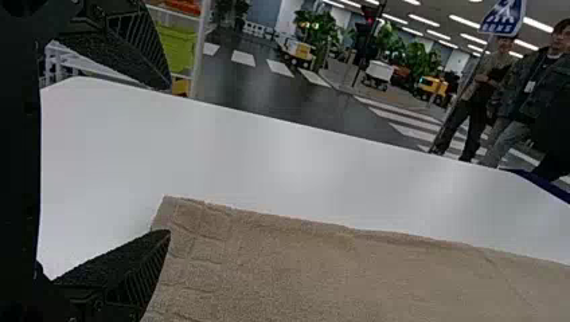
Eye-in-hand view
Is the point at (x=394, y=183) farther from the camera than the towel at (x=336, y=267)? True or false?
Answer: true
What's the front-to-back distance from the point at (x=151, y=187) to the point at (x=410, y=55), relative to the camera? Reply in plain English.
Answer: Relative to the camera, the point at (x=410, y=55) is deeper than the point at (x=151, y=187) by 543.2 cm.
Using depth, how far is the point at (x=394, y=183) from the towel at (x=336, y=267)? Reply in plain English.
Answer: distance from the point at (x=394, y=183) to the towel at (x=336, y=267) is roughly 30.9 cm
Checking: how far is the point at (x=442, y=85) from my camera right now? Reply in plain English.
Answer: Looking through the camera, the point at (x=442, y=85) is about 562.1 cm away.
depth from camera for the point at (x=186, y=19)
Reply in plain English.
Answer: The camera is separated from the point at (x=186, y=19) by 136.8 cm.
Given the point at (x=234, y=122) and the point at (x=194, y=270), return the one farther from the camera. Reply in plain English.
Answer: Of the point at (x=234, y=122) and the point at (x=194, y=270), the one sitting further away is the point at (x=234, y=122).
